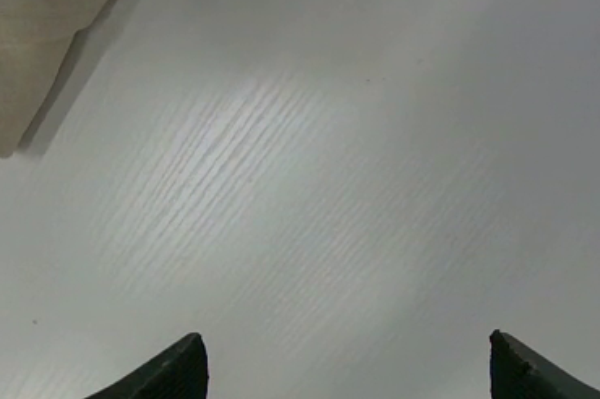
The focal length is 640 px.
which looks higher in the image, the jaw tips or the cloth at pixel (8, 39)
the cloth at pixel (8, 39)
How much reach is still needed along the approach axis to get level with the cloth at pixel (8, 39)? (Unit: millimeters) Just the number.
200
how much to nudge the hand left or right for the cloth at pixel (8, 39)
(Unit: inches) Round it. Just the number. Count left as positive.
+6
